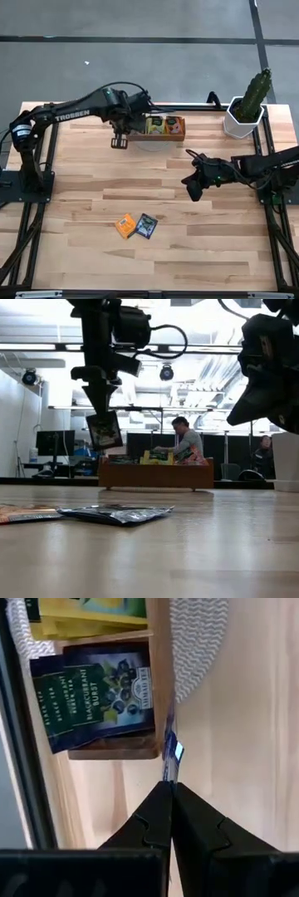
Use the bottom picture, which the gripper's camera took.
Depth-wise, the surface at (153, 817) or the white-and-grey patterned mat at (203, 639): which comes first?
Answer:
The surface at (153, 817).
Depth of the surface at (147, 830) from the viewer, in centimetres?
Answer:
6.6cm.
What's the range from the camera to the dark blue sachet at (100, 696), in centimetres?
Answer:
19.8cm.
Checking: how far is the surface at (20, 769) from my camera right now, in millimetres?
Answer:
291mm.
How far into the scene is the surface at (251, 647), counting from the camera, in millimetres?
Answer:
213mm.
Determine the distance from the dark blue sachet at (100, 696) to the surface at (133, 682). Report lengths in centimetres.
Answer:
2.8cm.
